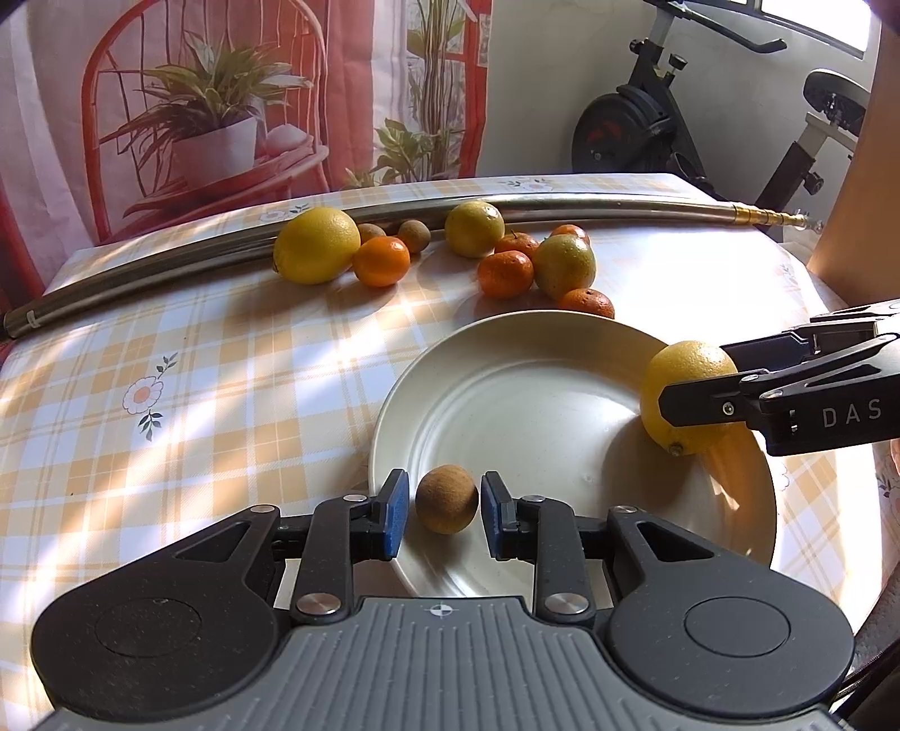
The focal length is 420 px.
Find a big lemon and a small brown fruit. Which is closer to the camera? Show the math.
Big lemon: pixel (315, 244), depth ≈ 26.1 cm
Small brown fruit: pixel (446, 499), depth ≈ 14.5 cm
Compare the depths: 14.5 < 26.1
Closer: small brown fruit
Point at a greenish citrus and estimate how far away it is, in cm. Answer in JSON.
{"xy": [565, 266], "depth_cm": 26.4}
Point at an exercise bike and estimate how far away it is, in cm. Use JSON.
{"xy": [641, 135], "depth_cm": 96.4}
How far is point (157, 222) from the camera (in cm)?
47.5
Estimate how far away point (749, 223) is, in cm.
44.4
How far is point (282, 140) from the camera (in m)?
0.565
